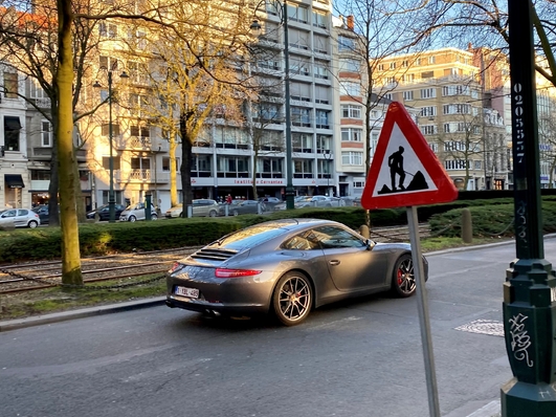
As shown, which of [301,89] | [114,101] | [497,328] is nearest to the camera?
[497,328]

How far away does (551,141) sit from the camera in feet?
253

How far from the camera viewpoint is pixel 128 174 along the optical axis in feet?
189

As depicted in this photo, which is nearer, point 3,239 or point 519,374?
point 519,374

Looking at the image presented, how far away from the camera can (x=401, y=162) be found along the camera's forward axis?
349 centimetres

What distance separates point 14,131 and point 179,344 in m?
46.4

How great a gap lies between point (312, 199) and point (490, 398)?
45.7 meters

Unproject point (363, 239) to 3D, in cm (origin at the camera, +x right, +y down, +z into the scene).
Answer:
(134, 48, 888)

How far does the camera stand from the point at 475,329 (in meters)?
7.25

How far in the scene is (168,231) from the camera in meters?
18.8

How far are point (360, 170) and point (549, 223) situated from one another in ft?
190

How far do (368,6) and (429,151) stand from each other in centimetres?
1910

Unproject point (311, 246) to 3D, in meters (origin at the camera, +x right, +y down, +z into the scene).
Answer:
(0.48, 0.55, 8.15)

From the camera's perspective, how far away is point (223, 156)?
224 ft

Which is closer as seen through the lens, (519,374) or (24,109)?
(519,374)

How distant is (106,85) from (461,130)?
5418 cm

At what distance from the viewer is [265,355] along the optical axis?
246 inches

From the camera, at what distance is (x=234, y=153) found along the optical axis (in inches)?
2693

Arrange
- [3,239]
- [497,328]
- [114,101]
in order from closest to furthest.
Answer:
[497,328] → [3,239] → [114,101]

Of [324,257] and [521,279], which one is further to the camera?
[324,257]

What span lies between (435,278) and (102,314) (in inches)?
253

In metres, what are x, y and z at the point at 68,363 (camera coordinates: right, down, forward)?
(-2.29, 1.69, 6.19)

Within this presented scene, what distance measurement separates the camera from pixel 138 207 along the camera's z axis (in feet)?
151
